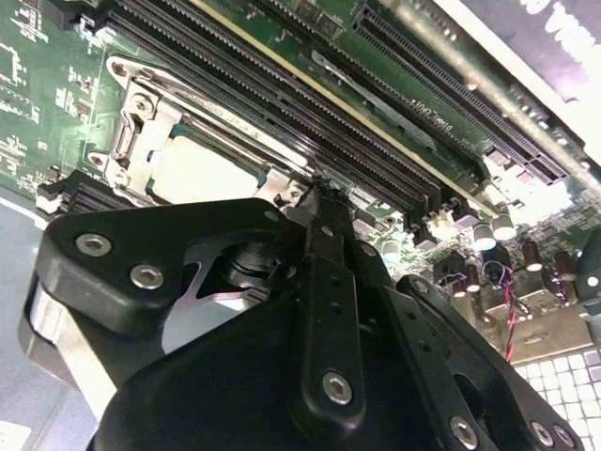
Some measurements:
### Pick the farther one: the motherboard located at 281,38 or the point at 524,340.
I'd go with the point at 524,340.

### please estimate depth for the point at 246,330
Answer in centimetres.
Around 7 centimetres.

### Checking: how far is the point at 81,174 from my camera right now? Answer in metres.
Around 0.18 metres.

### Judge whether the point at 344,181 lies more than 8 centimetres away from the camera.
Yep

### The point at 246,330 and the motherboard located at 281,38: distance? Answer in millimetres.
approx 74 millimetres

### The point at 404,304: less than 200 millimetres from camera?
Yep

